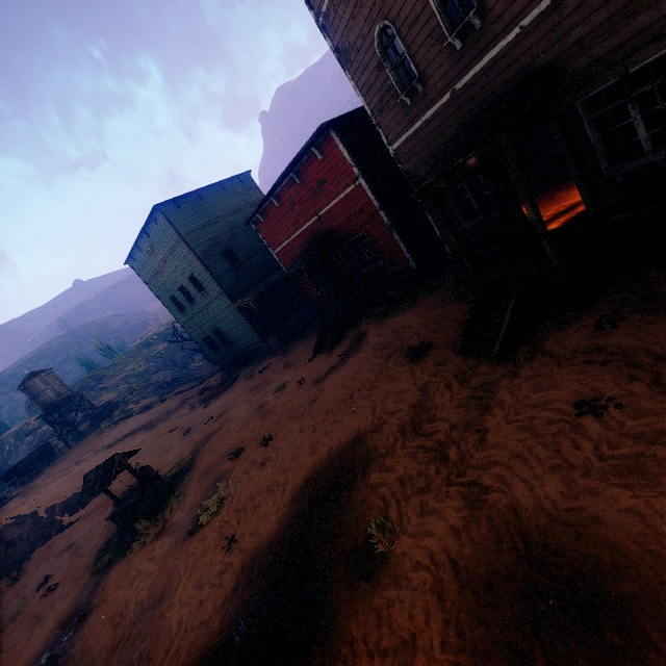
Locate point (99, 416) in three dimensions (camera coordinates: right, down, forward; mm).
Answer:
(-22647, 8121, 32281)

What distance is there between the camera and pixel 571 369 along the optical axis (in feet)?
18.1

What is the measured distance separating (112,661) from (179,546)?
2.19 m

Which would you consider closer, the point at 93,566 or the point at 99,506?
the point at 93,566

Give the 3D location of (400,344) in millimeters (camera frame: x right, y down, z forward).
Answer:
(2080, 371, 10320)

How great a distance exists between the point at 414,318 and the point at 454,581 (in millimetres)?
7823

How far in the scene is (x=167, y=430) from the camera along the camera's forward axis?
20.3 meters

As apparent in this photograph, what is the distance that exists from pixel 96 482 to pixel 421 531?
37.1 feet

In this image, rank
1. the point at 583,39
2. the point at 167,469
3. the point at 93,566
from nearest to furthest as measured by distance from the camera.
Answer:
the point at 583,39 < the point at 93,566 < the point at 167,469

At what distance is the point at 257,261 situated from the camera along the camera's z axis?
76.2 ft

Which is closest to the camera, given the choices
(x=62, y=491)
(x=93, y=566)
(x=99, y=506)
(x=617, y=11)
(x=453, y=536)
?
(x=453, y=536)

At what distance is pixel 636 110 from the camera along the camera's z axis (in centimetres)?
562

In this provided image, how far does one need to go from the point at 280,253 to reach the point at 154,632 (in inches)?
620

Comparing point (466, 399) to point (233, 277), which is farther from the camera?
point (233, 277)

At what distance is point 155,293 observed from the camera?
25812 mm

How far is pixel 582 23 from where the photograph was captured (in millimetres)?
5438

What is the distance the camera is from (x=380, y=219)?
42.4ft

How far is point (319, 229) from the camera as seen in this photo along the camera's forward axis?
1534cm

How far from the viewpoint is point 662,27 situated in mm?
4809

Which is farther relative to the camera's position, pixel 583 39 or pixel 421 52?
pixel 421 52

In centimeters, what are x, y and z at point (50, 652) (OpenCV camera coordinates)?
(-684, 775, 806)

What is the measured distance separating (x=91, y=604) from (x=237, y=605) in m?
6.34

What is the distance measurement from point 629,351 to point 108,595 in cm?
1277
